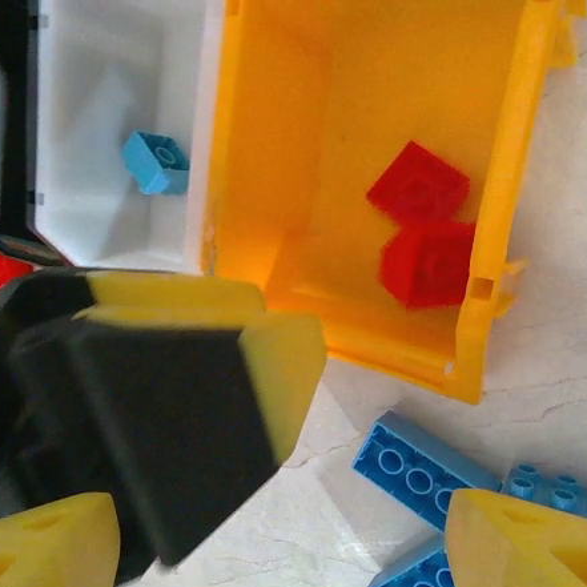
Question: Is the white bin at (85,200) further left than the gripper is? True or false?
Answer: true

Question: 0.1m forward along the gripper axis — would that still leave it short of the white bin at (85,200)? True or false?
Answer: true

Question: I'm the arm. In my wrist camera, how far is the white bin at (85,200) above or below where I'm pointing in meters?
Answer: 0.002 up

